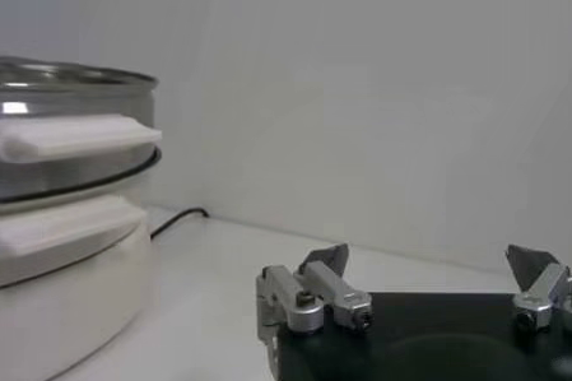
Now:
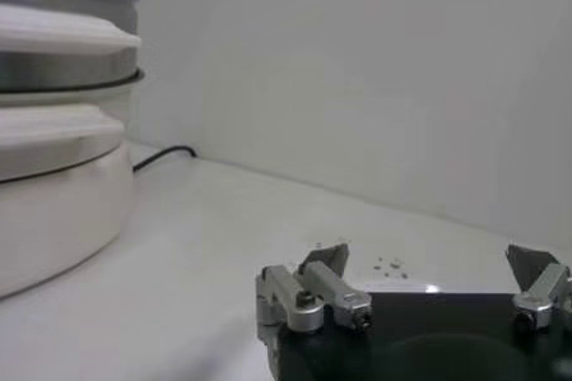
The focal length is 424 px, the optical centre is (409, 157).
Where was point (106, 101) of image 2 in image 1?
[127, 188]
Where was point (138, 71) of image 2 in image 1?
[155, 152]
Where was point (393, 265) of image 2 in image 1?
hidden
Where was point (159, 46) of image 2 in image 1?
[171, 113]
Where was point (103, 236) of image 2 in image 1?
[127, 314]
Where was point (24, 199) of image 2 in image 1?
[56, 291]
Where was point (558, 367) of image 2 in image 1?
on the gripper
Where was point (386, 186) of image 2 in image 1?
[396, 236]
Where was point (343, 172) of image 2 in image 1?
[353, 225]
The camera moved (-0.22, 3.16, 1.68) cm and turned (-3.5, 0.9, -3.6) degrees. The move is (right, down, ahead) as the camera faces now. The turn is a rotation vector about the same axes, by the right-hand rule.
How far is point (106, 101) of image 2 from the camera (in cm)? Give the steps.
In image 1: (127, 188)
Lens distortion: small
With the camera's turn undone = (127, 188) rotated by (3.5, -0.9, 3.6) degrees = (117, 144)
Disparity in y = 144 - 101 = 43 px
Pixels from centre = 144 - 157 = -13 px
Depth = (focal length · move down - pixels from centre · move ahead) / disparity = (424 · 3.16 - (-13) · 1.68) / 43 = (1339.84 - (-21.84)) / 43 = 1361.68 / 43 = 31.7 cm
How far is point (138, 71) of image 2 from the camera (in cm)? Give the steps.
In image 1: (155, 152)
Lens distortion: small
With the camera's turn undone = (155, 152) rotated by (3.5, -0.9, 3.6) degrees = (147, 109)
Disparity in y = 109 - 71 = 38 px
Pixels from centre = 109 - 157 = -48 px
Depth = (focal length · move down - pixels from centre · move ahead) / disparity = (424 · 3.16 - (-48) · 1.68) / 38 = (1339.84 - (-80.64)) / 38 = 1420.48 / 38 = 37.4 cm
